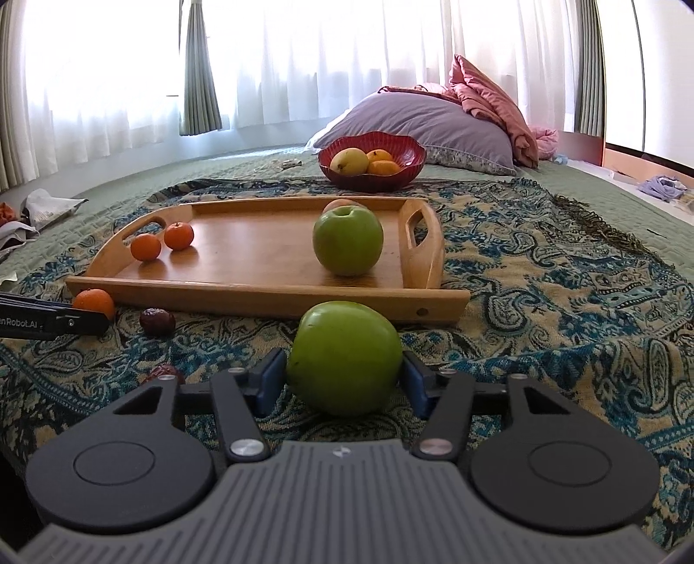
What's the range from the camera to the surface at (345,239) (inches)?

9.3

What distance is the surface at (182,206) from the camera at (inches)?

17.2

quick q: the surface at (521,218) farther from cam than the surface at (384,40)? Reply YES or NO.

NO

